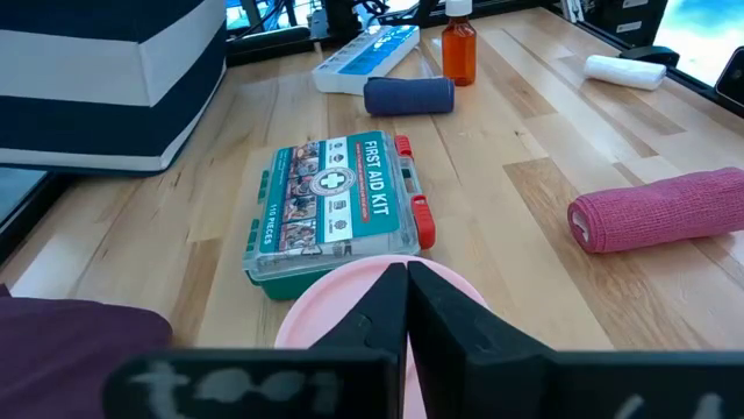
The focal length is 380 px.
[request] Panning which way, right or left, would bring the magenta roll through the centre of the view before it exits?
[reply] right
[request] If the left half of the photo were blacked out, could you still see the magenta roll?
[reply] yes
